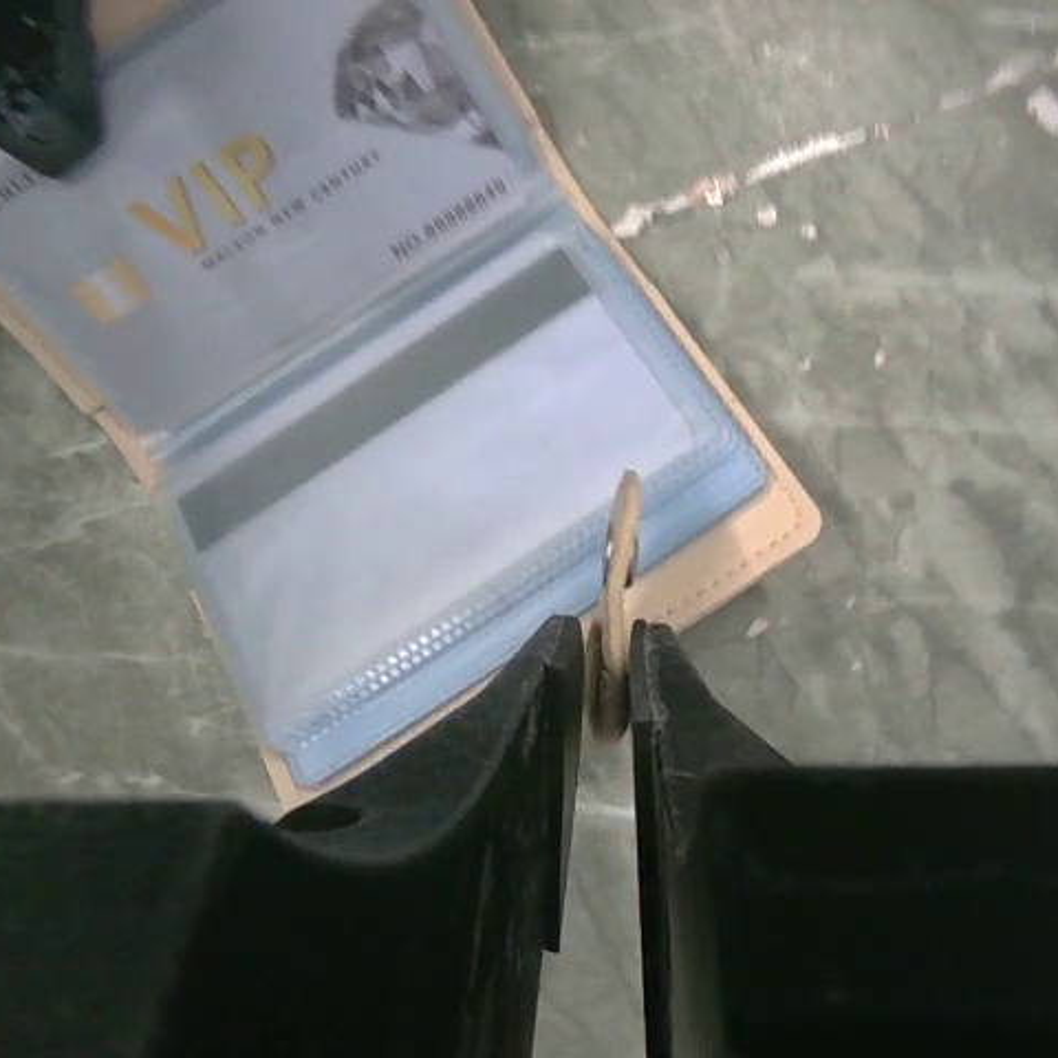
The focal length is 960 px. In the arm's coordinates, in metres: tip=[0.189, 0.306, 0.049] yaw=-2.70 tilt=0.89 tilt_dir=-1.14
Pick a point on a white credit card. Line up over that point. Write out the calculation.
White credit card: pixel (298, 170)
Going straight down, the gripper lands at: (612, 623)
Offset right in the image: about -0.055 m
Offset up in the image: about 0.082 m
Image right, in the arm's axes = (cos(yaw), sin(yaw)) = (cos(-2.70), sin(-2.70)) = (-0.904, -0.427)
Image up, in the arm's axes = (-sin(yaw), cos(yaw)) = (0.427, -0.904)
Move = offset right * image right + offset up * image up = -0.055 * (-0.904, -0.427) + 0.082 * (0.427, -0.904) = (0.085, -0.051) m
Goal = tip + move = (0.189, 0.306) + (0.085, -0.051) = (0.274, 0.255) m
Length of the move = sqrt(0.085^2 + (-0.051)^2) = 0.099 m
Already lined up (within 0.02 m)? 0.099 >= 0.02, so no
